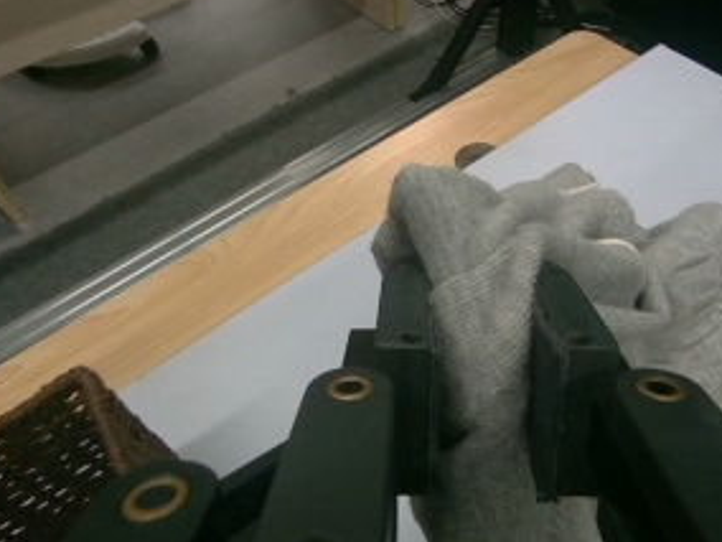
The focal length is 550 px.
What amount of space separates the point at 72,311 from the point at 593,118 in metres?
1.15

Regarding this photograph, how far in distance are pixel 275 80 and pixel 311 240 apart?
1.28 m

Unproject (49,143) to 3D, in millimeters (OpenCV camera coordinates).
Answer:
(-841, -348, 1590)

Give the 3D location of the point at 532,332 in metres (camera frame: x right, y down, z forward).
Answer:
(0.029, 0.010, 0.089)

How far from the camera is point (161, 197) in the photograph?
141.9 centimetres

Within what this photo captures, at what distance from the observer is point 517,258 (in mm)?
99

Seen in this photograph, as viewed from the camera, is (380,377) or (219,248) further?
(219,248)

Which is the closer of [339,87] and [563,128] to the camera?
[563,128]

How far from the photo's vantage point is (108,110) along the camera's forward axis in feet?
5.40

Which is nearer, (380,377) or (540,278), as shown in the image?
(380,377)

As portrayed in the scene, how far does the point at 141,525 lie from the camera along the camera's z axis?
0.06 meters

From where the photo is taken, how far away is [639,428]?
60mm

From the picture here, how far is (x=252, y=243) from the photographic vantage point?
0.50 meters

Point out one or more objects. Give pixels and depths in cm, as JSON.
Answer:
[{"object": "cloth", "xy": [484, 291], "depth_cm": 9.3}]

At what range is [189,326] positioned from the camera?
1.498 feet

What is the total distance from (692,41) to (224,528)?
1.53 metres

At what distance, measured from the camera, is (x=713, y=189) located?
44.2 cm

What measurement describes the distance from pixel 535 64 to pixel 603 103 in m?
0.11
